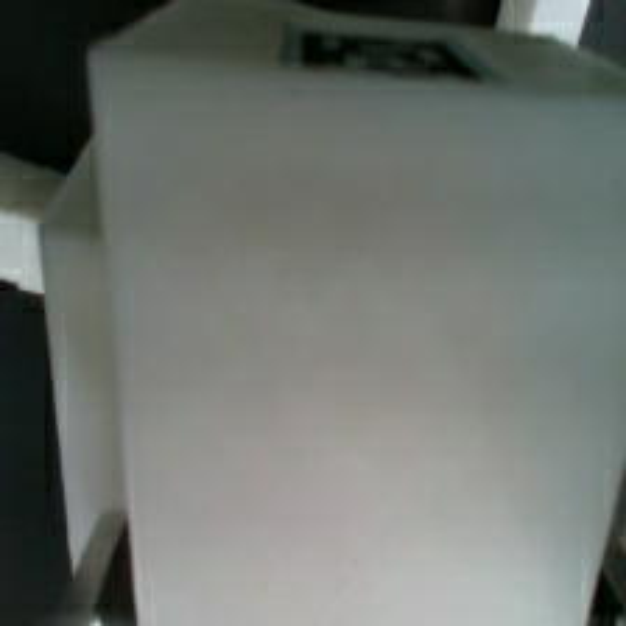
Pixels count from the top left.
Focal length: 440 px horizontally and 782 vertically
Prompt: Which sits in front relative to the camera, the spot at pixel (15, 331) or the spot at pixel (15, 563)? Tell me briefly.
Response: Looks like the spot at pixel (15, 331).

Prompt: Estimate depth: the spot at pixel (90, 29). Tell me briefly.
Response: Approximately 19.8 centimeters.

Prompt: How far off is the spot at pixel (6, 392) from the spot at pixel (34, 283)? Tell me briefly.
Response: Somewhere around 7.3 centimeters.

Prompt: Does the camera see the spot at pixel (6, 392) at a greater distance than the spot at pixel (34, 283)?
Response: yep

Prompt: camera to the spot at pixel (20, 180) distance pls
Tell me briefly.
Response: 18.9 centimeters.

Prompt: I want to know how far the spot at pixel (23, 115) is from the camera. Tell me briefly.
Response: That's 20.9 centimeters.

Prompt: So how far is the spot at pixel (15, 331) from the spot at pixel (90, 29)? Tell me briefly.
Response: Close to 9.5 centimeters.

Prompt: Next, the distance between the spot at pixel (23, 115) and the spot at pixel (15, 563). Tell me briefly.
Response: Roughly 15.6 centimeters.

